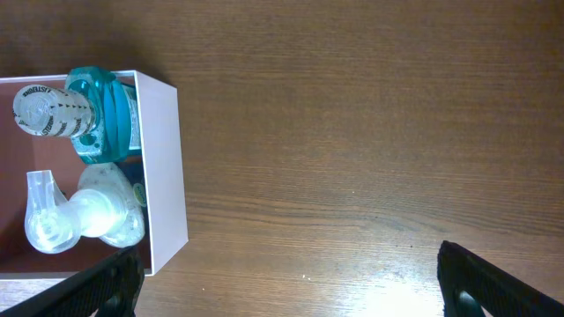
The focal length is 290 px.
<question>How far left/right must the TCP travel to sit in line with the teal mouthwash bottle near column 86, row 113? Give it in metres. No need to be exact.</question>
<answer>left 0.14</answer>
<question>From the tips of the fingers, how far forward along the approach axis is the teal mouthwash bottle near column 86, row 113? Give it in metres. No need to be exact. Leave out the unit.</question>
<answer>0.12</answer>
